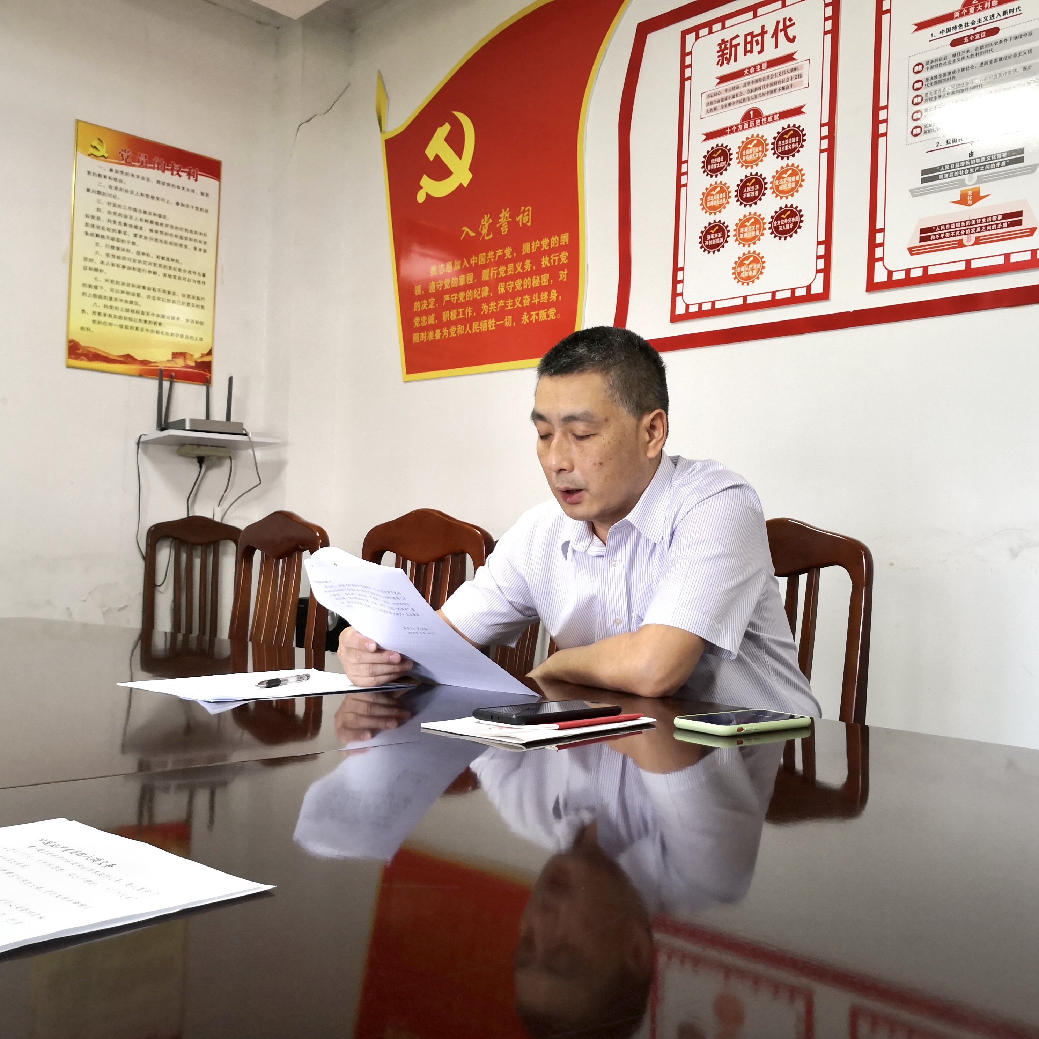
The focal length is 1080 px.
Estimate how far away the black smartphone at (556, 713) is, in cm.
115.8
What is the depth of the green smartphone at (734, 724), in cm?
118.9
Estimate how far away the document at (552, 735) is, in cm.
114.9
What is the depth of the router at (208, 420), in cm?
330.5
